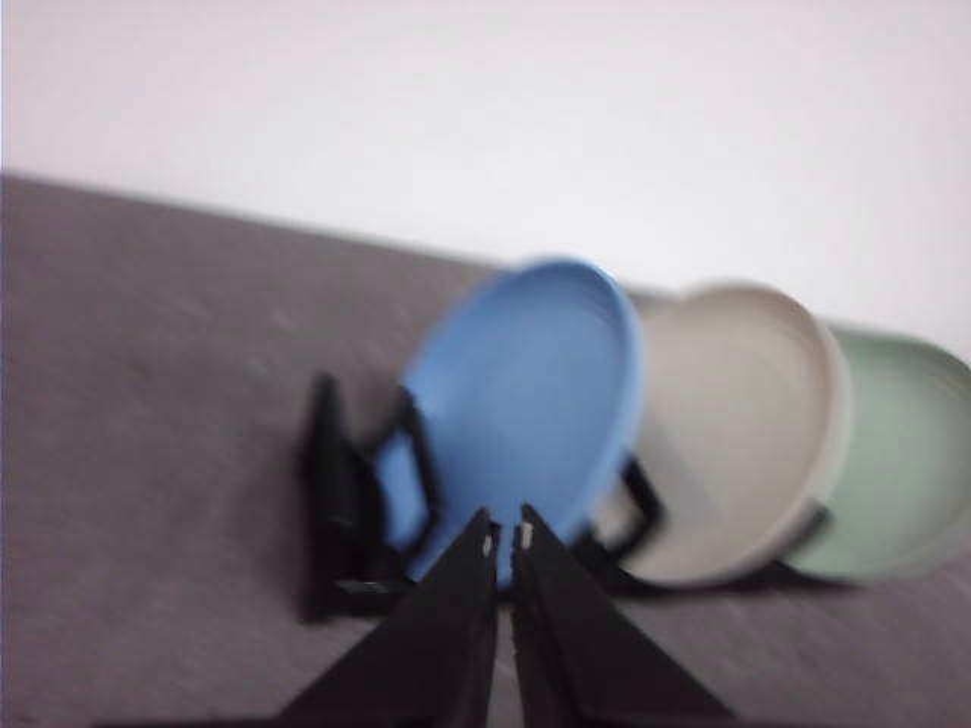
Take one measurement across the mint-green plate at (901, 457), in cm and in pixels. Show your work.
Actual span ≈ 18.4 cm
Edges: (867, 583), (921, 342)
Span in the image = √((921 − 867)² + (583 − 342)²) = 247 px
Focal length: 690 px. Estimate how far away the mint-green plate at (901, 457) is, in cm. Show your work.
Depth = focal length × actual span ÷ span in the image = 690 × 18.4 ÷ 247 = 51.4 cm
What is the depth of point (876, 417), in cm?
52.8
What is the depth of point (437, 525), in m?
0.385
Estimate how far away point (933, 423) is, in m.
0.499
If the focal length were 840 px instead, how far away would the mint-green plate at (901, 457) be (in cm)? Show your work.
Depth = focal length × actual span ÷ span in the image = 840 × 18.4 ÷ 247 = 62.6 cm
